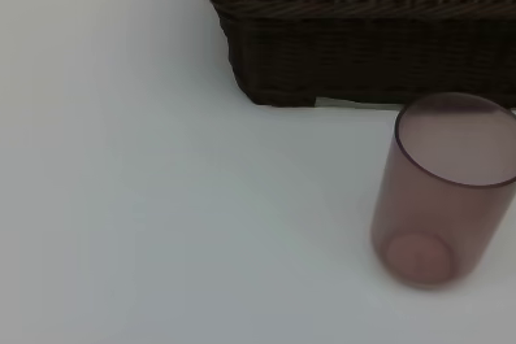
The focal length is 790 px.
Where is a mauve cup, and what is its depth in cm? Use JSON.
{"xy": [451, 190], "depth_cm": 37.6}
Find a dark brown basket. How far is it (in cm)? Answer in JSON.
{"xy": [399, 3], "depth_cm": 45.7}
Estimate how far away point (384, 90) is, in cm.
52.5
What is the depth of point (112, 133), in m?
0.515
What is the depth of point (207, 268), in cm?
44.8
